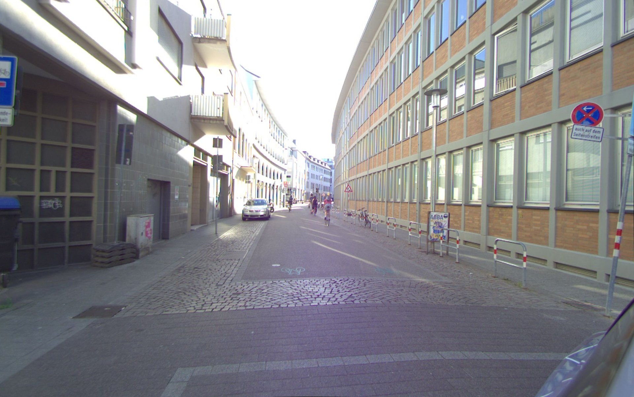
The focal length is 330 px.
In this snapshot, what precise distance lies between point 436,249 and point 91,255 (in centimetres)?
948

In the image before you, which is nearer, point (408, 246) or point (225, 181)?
point (408, 246)

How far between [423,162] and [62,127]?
13438mm

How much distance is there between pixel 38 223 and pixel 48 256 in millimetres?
684

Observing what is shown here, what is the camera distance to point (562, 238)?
767 centimetres

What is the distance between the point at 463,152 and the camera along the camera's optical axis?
40.0ft

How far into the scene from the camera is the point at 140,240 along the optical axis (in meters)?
7.96

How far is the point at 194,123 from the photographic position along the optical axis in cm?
1354

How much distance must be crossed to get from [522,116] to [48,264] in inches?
470

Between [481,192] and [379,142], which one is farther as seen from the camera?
[379,142]

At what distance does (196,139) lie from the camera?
46.1ft

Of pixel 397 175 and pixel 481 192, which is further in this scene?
pixel 397 175

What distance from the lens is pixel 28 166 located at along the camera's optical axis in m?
6.37

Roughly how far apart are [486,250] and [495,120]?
387 cm

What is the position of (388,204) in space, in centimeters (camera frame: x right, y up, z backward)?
(469, -59, -2039)

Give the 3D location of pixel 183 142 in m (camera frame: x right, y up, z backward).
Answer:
(-4.91, 1.91, -12.41)

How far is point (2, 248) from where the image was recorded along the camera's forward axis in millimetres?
5263

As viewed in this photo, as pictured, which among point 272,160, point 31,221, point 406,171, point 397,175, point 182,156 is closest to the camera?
point 31,221

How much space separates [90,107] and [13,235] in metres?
3.05

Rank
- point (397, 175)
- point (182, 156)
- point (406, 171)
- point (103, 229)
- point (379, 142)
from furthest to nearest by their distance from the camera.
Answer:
1. point (379, 142)
2. point (397, 175)
3. point (406, 171)
4. point (182, 156)
5. point (103, 229)

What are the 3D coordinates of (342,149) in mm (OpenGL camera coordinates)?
(3901, 5740, -43290)

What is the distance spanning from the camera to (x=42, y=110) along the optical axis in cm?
656

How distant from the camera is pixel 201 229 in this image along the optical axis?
14429 millimetres
